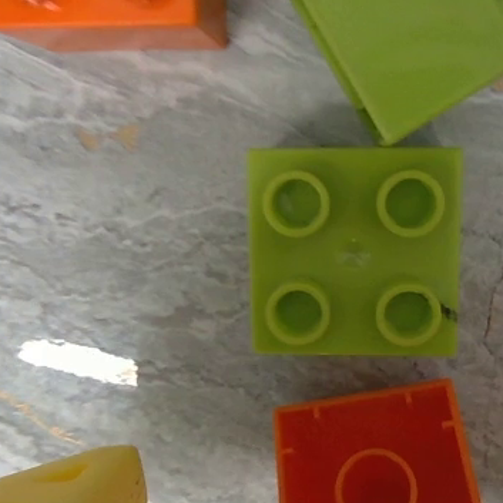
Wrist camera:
(1) Hit the square green brick at 352,250 sideways toward the farthest side edge of the frame. Which way is that, right or left?
Solution: left
(2) Is there more horizontal room between the tilted green brick at 395,14 and the right edge of the photo than between it and the left edge?
Solution: no
(3) Which side, left or right, should the arm veer to avoid clipping the upturned reddish brick at 385,492?
Solution: left
